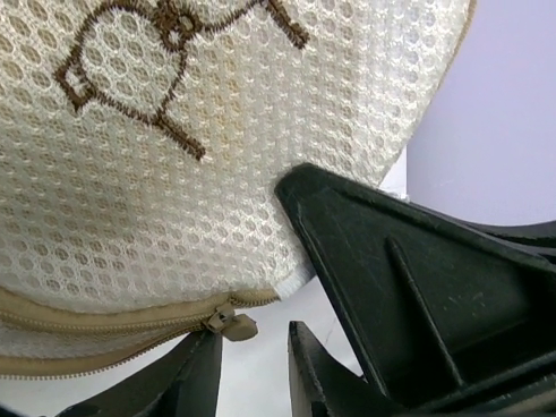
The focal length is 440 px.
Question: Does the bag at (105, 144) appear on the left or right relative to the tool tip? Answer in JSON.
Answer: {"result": "left"}

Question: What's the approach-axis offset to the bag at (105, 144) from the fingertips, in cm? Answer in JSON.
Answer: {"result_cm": 0.6}

